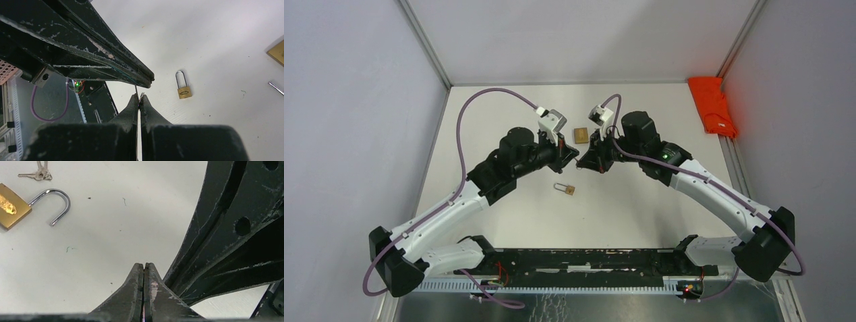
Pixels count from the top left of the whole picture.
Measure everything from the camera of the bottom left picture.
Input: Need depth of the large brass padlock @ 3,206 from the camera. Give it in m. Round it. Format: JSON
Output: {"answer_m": 0.40}
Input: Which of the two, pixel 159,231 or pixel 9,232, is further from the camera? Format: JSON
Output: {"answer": "pixel 159,231"}
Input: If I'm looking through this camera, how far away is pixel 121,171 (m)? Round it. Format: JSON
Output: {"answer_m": 0.49}
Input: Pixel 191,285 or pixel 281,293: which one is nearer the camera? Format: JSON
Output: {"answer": "pixel 191,285"}
